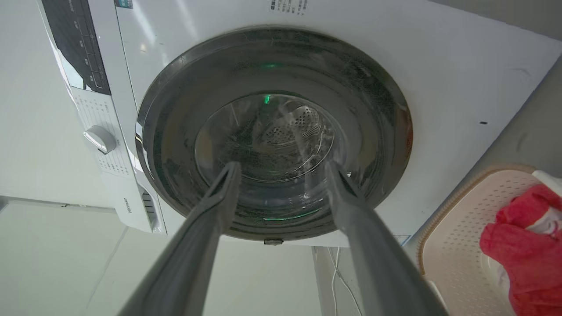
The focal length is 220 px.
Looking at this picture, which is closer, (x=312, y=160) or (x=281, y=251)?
(x=312, y=160)

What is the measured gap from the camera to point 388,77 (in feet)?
1.001

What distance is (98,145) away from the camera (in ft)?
1.328

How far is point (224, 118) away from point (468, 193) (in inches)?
18.70

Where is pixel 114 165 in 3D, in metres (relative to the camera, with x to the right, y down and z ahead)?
(-0.347, 0.023, 0.456)

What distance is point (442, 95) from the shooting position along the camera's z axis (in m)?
0.386

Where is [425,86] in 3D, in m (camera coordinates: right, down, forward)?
(0.254, -0.117, 0.371)

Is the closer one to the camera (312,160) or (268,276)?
(312,160)

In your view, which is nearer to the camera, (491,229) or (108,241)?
(491,229)

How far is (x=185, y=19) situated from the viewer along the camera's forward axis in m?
0.295

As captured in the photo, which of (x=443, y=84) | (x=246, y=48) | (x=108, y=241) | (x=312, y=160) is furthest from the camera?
(x=108, y=241)

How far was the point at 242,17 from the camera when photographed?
0.296 meters

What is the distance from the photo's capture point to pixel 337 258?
1.286 meters

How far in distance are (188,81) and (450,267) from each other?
0.635m

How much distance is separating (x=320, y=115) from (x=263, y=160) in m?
0.168

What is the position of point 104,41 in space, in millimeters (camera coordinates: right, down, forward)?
(-257, -166, 314)

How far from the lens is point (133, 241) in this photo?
1.096 metres

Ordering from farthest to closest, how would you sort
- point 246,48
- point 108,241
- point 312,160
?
point 108,241 > point 312,160 > point 246,48

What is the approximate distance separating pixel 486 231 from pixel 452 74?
295 mm

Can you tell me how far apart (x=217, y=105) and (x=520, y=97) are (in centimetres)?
57.2

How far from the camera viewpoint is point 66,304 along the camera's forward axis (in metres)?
0.866

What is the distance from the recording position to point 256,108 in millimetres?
417

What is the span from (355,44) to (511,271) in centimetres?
46.7
